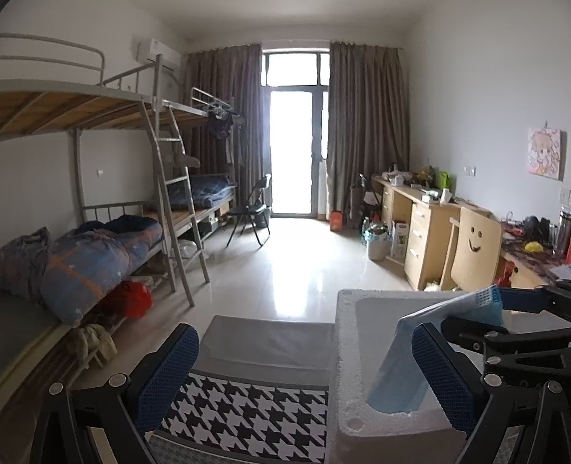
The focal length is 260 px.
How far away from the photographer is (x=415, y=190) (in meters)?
2.20

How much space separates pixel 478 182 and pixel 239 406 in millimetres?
2223

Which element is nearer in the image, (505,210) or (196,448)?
(196,448)

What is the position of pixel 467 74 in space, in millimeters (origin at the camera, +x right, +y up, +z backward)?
(1571, 1455, -1553)

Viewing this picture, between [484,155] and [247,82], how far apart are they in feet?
10.11

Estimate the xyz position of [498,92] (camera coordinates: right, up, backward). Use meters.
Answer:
(1.526, 1.081, -1.198)

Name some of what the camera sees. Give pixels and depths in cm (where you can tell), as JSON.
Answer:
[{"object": "houndstooth cloth", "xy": [252, 415], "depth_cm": 26.8}, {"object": "mask", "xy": [403, 360]}, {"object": "foam box", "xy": [348, 377], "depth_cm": 15.7}, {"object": "smiley-face chair", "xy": [470, 247], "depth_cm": 101.6}]

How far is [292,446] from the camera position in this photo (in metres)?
0.22

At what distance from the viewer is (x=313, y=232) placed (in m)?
3.26

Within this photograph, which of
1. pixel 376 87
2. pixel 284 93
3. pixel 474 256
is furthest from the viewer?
pixel 284 93

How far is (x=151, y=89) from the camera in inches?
103.31

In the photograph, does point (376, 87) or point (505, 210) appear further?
point (376, 87)

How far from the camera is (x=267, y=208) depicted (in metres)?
3.26

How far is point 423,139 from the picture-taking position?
2729mm

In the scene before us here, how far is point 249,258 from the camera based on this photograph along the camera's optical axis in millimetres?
2527

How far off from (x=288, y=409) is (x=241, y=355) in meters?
0.13

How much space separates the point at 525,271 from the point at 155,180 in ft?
6.84

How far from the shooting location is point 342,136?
3342mm
